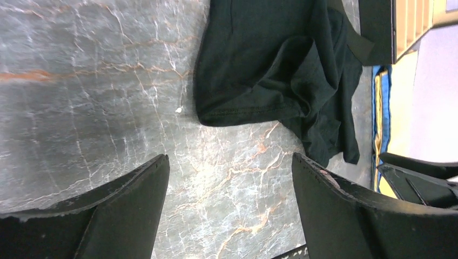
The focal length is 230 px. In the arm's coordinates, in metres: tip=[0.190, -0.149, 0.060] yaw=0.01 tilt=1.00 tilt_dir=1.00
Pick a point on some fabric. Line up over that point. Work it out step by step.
Fabric: pixel (278, 68)
Going straight down, the gripper lands at: (187, 148)
Offset right in the image ≈ 0.097 m
Offset up in the image ≈ 0.070 m
Image right, in the arm's axes = (cos(yaw), sin(yaw)) = (cos(0.01), sin(0.01)) = (1.000, 0.010)
Image up, in the arm's axes = (-sin(yaw), cos(yaw)) = (-0.010, 1.000)
Move = offset right × image right + offset up × image up = 0.097 × (1.000, 0.010) + 0.070 × (-0.010, 1.000) = (0.096, 0.071) m
Target = tip + move = (0.190, -0.149) + (0.096, 0.071) = (0.286, -0.078) m
Distance to move = √(0.096² + 0.071²) = 0.119 m
Lined up to begin with (within 0.02 m)? 0.119 ≥ 0.02, so no
